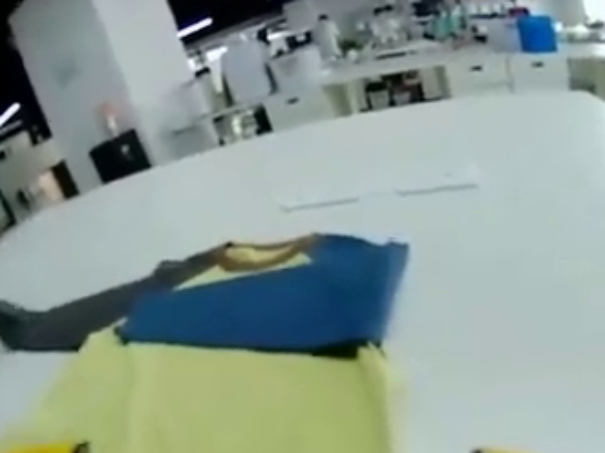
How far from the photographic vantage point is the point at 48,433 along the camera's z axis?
26.4 centimetres

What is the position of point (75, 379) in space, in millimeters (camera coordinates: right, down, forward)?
(-240, 158, 332)

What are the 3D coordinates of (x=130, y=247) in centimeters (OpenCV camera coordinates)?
(-31.4, 3.4, 65.4)

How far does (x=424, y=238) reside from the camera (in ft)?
1.328

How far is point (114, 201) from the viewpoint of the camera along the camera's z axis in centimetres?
107.4

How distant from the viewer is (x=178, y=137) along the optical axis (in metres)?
2.936

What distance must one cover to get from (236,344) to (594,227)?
15.33 inches

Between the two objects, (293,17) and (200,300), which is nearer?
(200,300)

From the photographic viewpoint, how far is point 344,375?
0.859ft

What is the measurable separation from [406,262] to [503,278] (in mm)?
101

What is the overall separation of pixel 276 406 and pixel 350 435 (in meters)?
0.062

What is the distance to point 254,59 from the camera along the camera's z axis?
7.837ft

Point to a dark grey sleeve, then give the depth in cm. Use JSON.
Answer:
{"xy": [61, 320], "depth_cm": 46.9}

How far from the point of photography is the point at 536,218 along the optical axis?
1.230 feet

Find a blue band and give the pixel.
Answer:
[265, 294]

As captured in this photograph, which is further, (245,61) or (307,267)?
(245,61)

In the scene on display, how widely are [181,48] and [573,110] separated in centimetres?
328.8

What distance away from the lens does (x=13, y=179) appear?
4.617 m

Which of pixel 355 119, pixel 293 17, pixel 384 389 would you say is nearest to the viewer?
pixel 384 389
